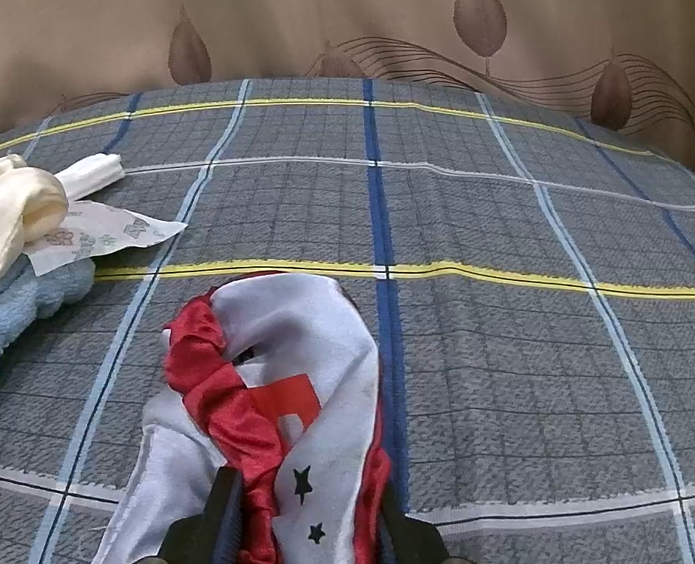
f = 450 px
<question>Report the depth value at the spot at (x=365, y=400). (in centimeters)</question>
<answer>Close to 9.8 cm.</answer>
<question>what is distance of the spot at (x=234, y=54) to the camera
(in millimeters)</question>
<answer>Looks like 375 mm.</answer>
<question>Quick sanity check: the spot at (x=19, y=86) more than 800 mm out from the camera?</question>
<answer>no</answer>
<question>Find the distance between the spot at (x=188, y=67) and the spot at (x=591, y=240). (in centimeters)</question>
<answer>My estimate is 37.0 cm.</answer>
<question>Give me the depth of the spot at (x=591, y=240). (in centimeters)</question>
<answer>Roughly 23.1 cm from the viewpoint.</answer>
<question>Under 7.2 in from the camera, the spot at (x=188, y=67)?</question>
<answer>no</answer>
